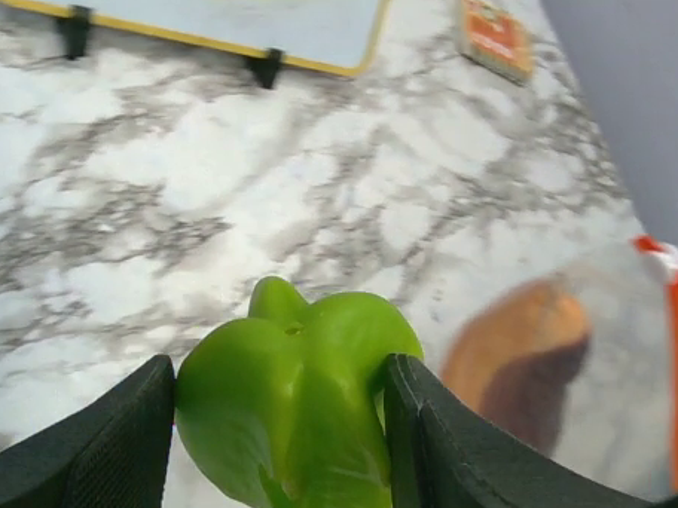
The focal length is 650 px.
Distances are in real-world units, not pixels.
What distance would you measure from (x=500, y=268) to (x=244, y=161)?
27.9cm

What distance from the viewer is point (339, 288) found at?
51.2cm

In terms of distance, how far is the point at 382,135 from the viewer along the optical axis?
0.59 m

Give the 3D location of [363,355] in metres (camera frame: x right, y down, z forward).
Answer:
(0.005, 0.021, 0.132)

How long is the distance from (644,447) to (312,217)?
448mm

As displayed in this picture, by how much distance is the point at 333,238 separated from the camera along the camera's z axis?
52.5 centimetres

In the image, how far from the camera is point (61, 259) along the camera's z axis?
394mm

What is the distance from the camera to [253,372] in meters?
0.13

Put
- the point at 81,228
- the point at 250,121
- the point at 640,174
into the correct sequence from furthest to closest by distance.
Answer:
the point at 640,174, the point at 250,121, the point at 81,228

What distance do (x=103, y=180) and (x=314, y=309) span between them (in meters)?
0.33

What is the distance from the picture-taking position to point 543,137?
749 mm

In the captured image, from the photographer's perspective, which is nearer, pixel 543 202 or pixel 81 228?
pixel 81 228

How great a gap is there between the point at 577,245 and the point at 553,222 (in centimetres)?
4.1

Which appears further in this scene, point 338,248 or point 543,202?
point 543,202

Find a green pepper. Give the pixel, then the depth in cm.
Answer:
(292, 430), 12.4 cm

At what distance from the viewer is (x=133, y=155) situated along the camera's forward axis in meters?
0.45

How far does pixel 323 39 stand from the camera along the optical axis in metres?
0.53

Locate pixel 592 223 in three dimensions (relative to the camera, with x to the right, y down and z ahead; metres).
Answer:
(0.290, -0.034, 0.753)
